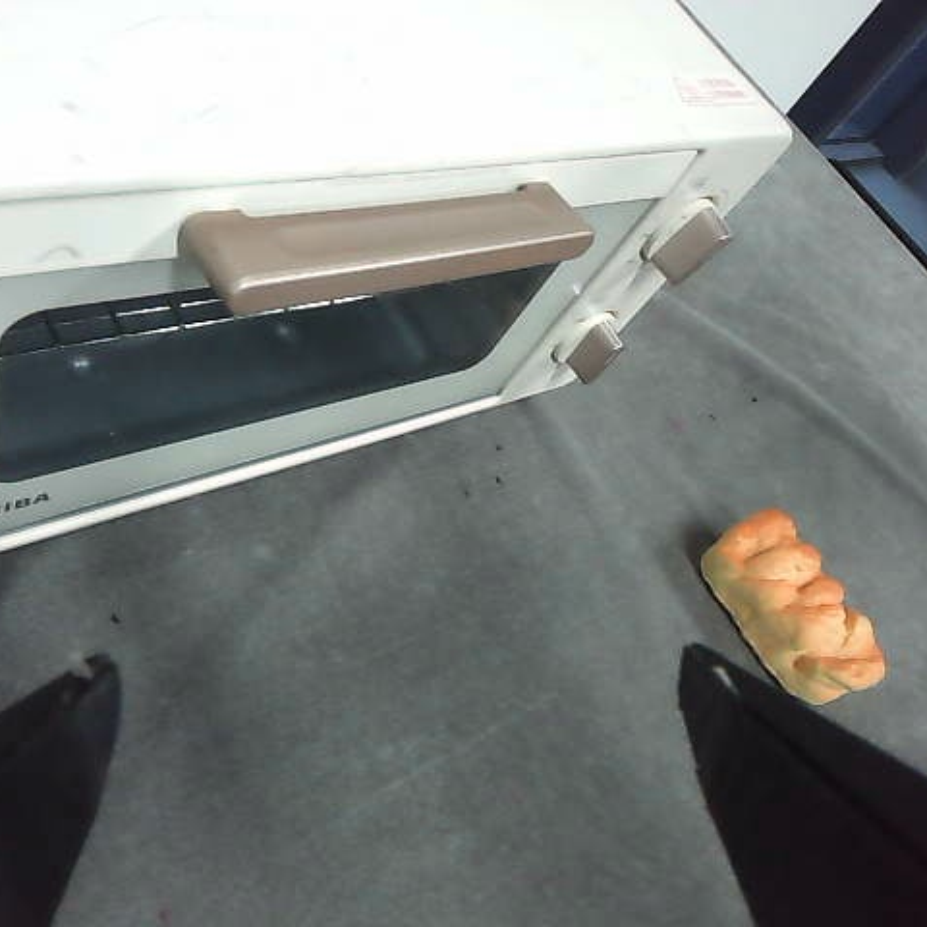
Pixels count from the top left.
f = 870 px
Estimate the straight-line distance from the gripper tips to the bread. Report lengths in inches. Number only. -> 15.5
